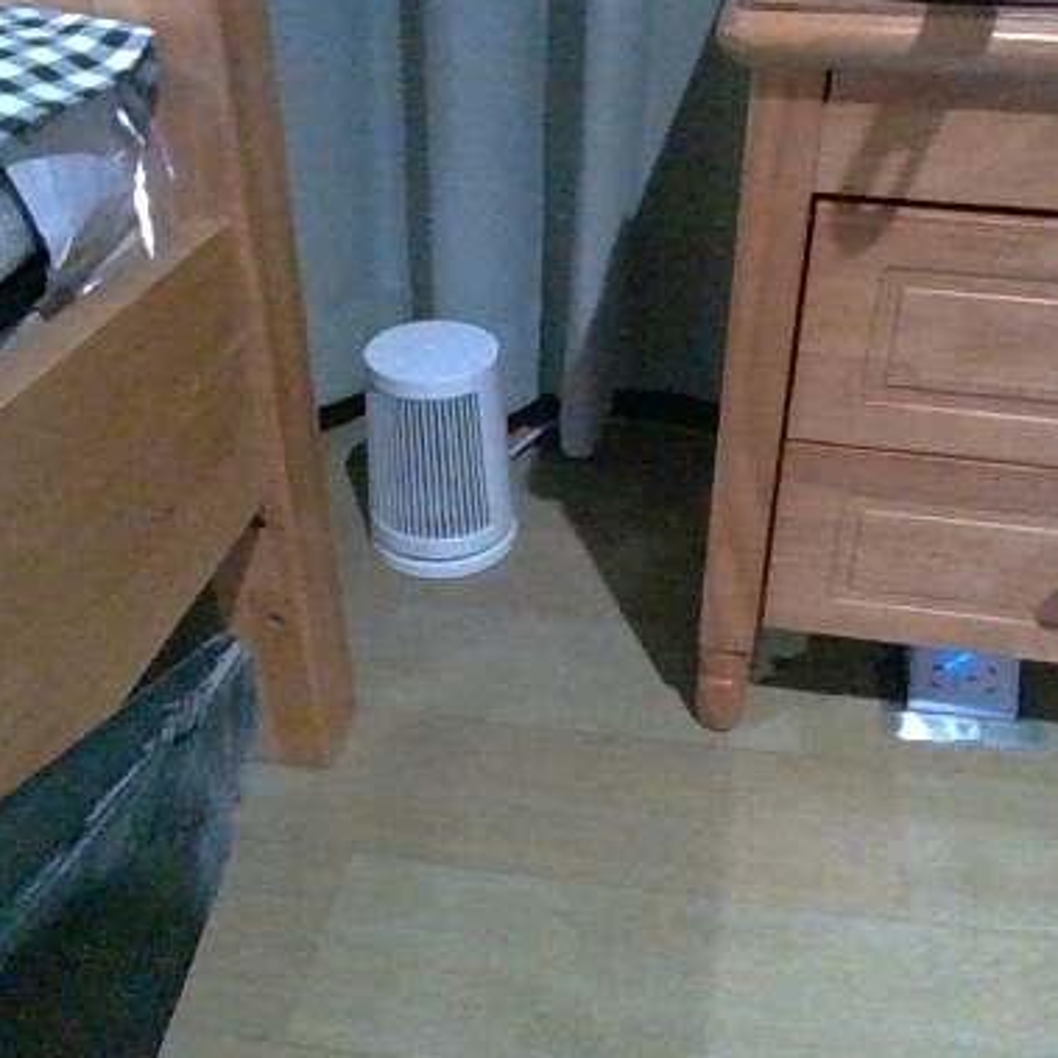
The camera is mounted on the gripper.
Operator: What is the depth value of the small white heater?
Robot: 905 millimeters.
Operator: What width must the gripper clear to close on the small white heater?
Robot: 113 millimeters.
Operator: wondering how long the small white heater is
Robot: 218 millimeters.
